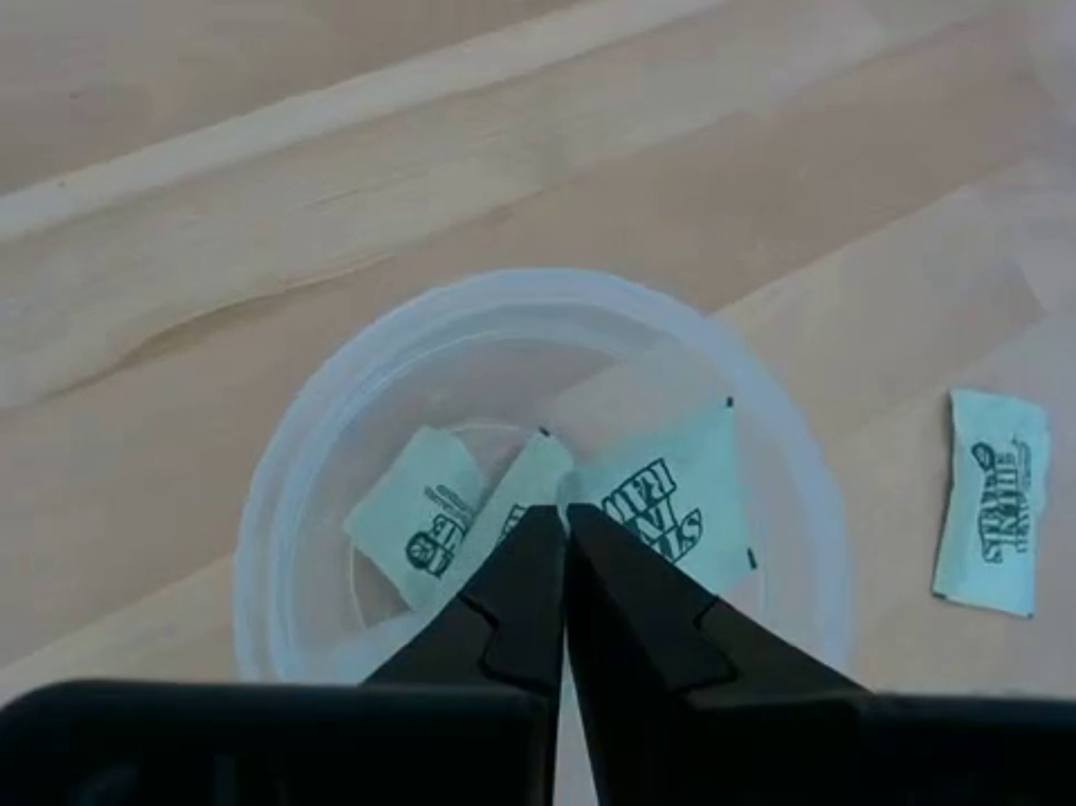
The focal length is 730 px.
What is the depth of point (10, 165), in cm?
16.2
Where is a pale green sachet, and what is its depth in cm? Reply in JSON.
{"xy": [1000, 425], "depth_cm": 21.3}
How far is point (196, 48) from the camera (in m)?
0.175
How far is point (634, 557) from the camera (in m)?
0.085
